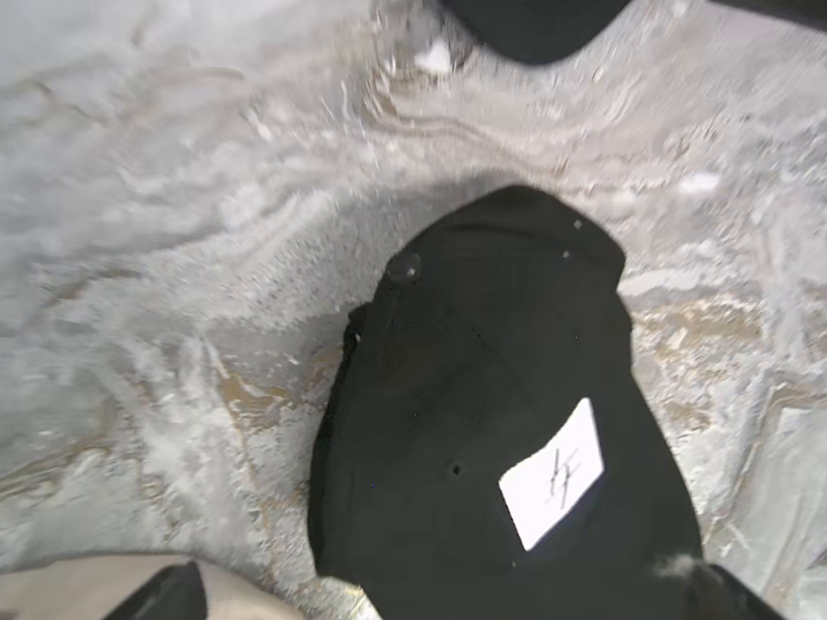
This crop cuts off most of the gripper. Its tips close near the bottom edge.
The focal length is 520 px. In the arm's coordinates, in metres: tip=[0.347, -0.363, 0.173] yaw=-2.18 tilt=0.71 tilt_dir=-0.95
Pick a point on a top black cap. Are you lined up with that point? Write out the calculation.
Top black cap: pixel (500, 505)
Where the gripper would land if lowered straight down: (377, 515)
Error right in the image ≈ 0.048 m
Error up in the image ≈ -0.001 m
Image right, in the arm's axes = (cos(yaw), sin(yaw)) = (cos(-2.18), sin(-2.18)) = (-0.572, -0.820)
Image up, in the arm's axes = (-sin(yaw), cos(yaw)) = (0.820, -0.572)
Move = error right · image right + error up · image up = 0.048 · (-0.572, -0.820) + (-0.001) · (0.820, -0.572) = (-0.028, -0.039) m
New position = tip + move = (0.347, -0.363) + (-0.028, -0.039) = (0.319, -0.402) m
Distance to move = √((-0.028)² + (-0.039)²) = 0.048 m
Lined up (within 0.02 m)? 0.048 ≥ 0.02, so no
